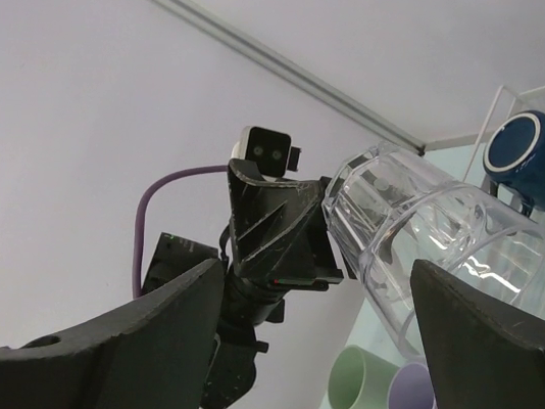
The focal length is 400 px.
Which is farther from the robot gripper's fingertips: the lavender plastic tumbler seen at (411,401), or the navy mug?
lavender plastic tumbler

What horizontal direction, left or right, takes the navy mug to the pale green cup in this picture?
left

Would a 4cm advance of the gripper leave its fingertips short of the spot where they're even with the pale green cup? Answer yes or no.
Yes.

